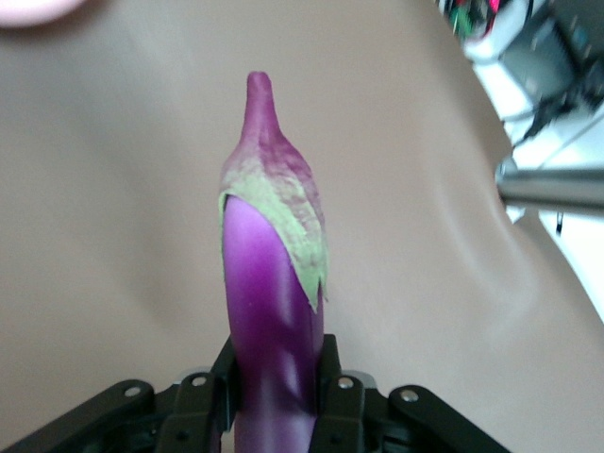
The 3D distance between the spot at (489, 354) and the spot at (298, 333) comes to 46 centimeters.
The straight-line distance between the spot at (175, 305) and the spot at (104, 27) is 28 centimeters.
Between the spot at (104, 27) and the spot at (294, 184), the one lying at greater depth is the spot at (104, 27).
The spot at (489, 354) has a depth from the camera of 49 centimeters.
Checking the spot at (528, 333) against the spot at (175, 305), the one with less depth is the spot at (175, 305).
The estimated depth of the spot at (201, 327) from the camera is 40 centimeters.
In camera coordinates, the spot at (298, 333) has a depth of 12 centimeters.
